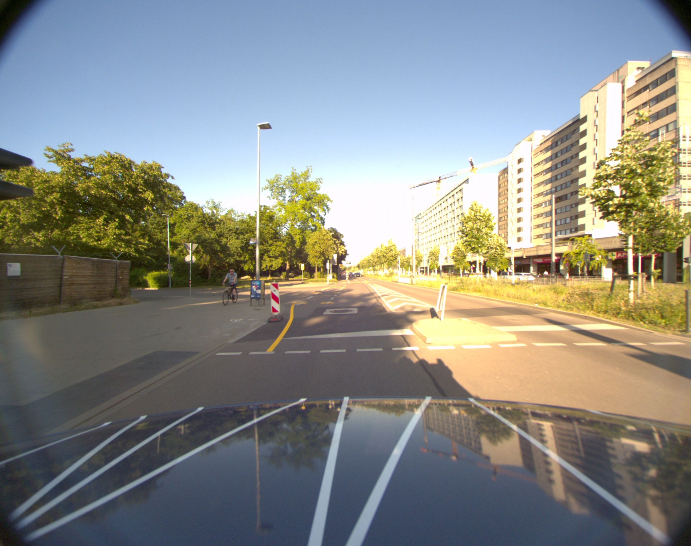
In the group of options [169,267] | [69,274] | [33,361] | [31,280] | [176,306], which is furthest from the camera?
[169,267]

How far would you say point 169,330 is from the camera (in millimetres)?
7224

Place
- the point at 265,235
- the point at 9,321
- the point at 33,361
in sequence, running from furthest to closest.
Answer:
the point at 265,235
the point at 9,321
the point at 33,361

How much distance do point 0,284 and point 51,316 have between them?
1.62 metres

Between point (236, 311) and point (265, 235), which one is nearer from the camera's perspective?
point (236, 311)

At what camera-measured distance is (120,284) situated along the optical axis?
472 inches

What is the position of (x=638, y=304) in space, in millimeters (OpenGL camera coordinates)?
(8889, -872, -7388)

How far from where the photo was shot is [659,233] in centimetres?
1611

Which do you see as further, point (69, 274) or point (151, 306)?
point (151, 306)

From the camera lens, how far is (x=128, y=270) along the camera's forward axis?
12460mm

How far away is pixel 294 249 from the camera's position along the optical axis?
169 feet

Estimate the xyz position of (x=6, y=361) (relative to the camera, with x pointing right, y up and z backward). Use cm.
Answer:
(-657, -165, -469)

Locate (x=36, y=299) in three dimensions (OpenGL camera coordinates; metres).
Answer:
(-11.25, -0.86, -8.78)

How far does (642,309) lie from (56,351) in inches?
621

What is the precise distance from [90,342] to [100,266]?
285 inches

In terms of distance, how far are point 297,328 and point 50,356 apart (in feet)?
17.2

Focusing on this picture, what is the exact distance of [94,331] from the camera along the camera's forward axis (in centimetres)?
705

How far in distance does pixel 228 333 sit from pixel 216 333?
37cm

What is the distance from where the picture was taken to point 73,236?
11.6 metres

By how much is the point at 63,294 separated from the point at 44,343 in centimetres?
552

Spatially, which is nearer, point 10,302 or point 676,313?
point 676,313

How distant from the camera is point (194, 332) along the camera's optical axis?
277 inches

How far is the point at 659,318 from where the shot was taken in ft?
20.1
